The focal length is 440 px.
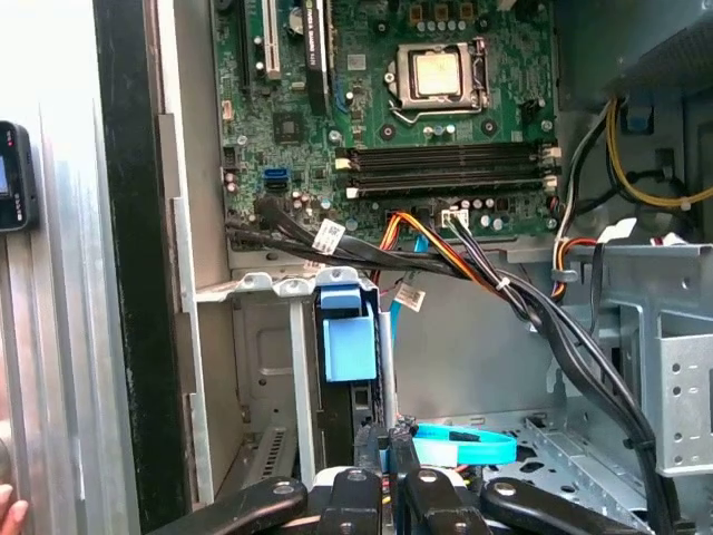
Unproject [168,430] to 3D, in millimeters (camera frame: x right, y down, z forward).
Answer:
(-71, 60, 165)

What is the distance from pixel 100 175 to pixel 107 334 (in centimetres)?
12.1

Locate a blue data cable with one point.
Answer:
[468,447]

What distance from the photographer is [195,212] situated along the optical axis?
0.796 feet

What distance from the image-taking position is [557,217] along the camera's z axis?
0.32 m

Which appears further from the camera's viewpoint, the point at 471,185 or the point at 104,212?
the point at 104,212

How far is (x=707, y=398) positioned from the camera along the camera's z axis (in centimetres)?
18.6

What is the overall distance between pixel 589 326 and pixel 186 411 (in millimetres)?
240

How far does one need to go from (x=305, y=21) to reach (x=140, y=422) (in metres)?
0.22

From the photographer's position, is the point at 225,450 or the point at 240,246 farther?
the point at 240,246

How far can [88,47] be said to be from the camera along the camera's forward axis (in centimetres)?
32.5

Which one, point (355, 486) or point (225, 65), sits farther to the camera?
point (225, 65)

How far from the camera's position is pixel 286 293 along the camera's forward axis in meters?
0.18

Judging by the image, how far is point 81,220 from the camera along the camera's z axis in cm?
32.9

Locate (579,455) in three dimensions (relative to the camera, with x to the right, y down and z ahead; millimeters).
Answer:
(152, 124, 297)

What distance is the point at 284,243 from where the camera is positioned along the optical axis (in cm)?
26.3

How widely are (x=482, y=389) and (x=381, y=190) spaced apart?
0.18m

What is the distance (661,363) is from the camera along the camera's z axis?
18.5 cm
